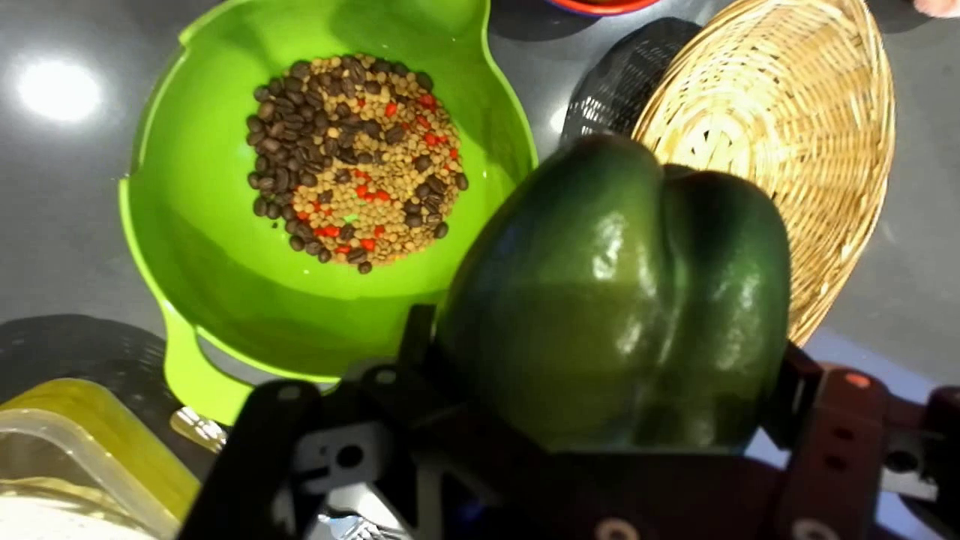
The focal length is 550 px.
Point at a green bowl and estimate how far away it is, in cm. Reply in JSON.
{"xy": [298, 316], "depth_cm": 31.3}
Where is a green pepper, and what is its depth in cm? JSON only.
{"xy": [611, 319], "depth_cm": 11.3}
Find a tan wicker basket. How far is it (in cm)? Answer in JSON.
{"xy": [768, 109], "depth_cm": 37.1}
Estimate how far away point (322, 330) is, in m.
0.314
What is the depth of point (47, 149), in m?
0.301
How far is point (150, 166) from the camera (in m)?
0.247
